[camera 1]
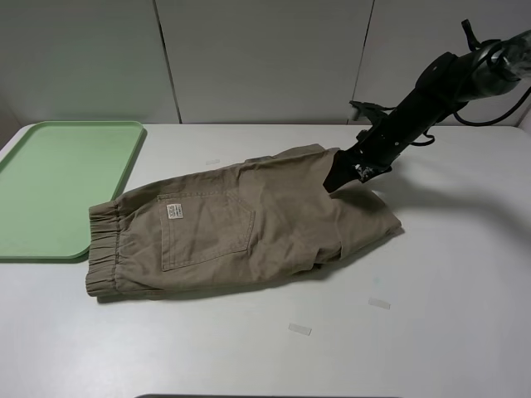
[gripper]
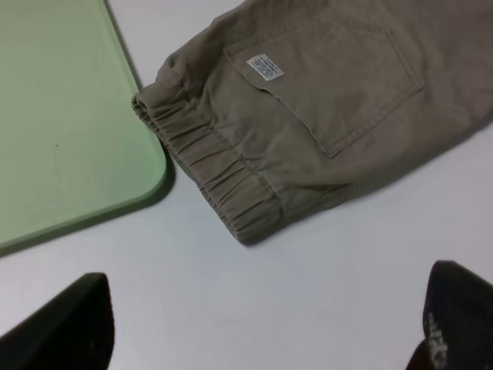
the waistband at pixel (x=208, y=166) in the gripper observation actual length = 16.3 centimetres
